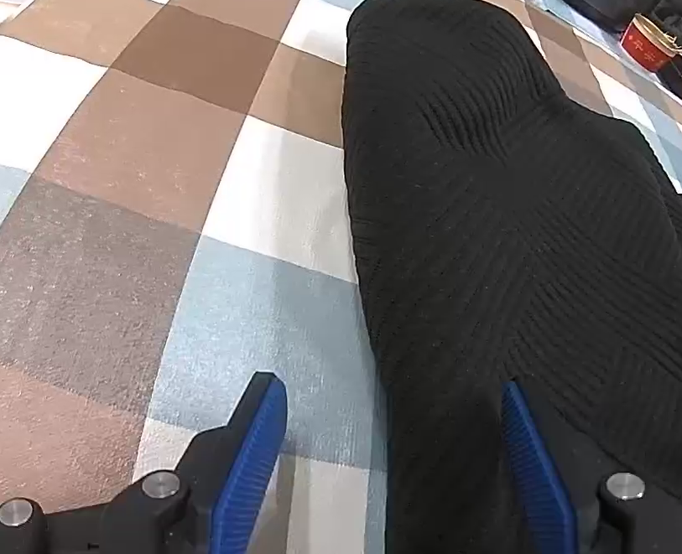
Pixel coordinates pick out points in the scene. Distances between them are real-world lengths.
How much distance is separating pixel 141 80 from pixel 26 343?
13.8 centimetres

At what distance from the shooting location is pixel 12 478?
0.121 m

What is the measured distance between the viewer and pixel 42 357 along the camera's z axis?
0.144 meters

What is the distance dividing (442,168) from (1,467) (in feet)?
0.599

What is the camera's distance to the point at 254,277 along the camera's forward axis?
0.192 metres

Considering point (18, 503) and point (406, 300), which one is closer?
point (18, 503)

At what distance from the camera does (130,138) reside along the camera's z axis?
20.1 centimetres

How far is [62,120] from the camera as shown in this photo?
19.1 cm

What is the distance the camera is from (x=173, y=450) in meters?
0.147

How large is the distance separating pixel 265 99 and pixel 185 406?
157 mm

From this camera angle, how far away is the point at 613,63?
521mm

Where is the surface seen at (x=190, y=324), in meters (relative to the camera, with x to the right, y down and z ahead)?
(-0.052, 0.016, 0.172)

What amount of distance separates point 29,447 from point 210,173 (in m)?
0.130

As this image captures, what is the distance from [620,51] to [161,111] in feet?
3.598

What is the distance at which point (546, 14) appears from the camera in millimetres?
512

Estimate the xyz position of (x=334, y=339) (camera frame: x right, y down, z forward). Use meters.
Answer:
(-0.003, 0.023, 0.191)

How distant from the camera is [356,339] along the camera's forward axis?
19.5 cm

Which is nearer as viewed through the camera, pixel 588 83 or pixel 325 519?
pixel 325 519

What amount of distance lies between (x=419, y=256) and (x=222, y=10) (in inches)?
8.36

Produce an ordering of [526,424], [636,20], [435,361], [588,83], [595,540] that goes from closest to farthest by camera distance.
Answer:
[595,540]
[526,424]
[435,361]
[588,83]
[636,20]

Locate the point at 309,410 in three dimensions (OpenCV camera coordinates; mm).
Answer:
(-11, 45, 172)

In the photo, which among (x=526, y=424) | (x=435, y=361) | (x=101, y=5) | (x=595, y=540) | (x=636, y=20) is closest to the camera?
(x=595, y=540)

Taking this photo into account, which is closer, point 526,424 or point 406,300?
point 526,424
